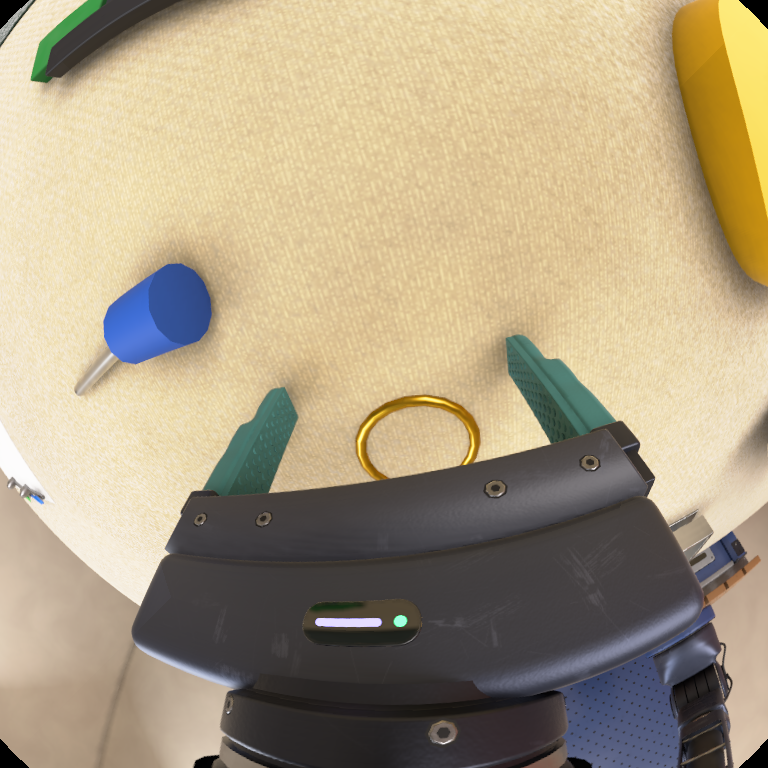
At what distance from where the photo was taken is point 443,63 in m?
0.084

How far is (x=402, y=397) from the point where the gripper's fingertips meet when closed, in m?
0.019

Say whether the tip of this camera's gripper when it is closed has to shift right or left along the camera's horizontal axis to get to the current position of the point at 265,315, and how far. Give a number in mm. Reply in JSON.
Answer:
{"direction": "left", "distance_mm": 65}

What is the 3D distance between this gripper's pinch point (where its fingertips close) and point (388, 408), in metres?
0.023

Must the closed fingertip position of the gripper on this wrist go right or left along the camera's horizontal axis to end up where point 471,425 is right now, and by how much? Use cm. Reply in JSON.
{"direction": "right", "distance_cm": 4.4}

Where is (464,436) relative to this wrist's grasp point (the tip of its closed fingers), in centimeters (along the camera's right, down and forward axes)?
(4.2, 3.3, 2.9)

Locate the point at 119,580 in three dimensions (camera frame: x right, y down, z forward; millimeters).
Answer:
(-614, 456, 444)

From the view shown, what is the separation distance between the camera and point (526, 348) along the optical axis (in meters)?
0.124

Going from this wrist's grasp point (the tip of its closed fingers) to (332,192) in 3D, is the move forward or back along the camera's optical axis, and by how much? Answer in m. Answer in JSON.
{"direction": "back", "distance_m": 0.035}

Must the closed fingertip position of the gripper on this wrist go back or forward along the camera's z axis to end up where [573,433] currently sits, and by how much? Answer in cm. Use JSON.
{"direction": "back", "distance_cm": 7.2}

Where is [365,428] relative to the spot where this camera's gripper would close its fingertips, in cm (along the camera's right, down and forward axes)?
(-1.6, 2.7, 2.4)

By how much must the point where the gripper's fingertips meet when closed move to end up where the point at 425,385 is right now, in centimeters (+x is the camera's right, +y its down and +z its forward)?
(1.6, 0.3, 1.2)

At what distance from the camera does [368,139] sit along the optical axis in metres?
0.106

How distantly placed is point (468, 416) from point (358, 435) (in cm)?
6.4

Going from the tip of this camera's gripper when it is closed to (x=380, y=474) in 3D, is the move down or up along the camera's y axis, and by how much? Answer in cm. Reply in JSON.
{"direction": "down", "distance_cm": 6.0}

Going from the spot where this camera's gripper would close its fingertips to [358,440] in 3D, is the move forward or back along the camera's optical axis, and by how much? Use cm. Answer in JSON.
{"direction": "forward", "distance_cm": 2.9}

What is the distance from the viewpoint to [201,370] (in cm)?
16.3

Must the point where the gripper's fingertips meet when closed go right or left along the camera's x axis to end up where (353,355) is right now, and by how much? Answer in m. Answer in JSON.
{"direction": "left", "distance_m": 0.021}

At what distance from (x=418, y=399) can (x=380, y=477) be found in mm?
64
